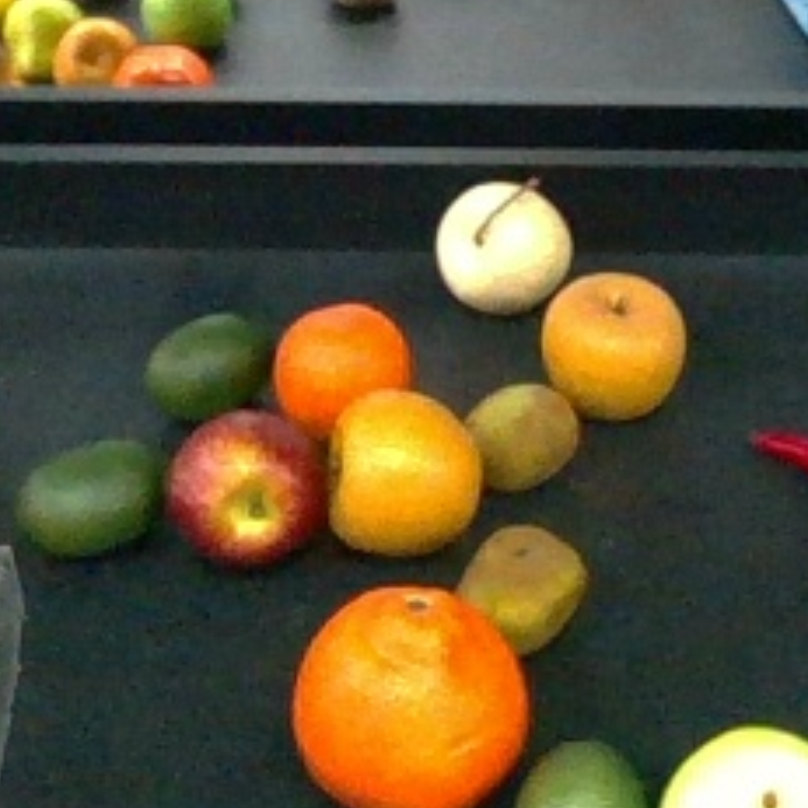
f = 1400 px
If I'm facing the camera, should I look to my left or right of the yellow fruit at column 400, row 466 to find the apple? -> right
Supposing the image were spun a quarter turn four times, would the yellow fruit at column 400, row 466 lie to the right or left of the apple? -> right
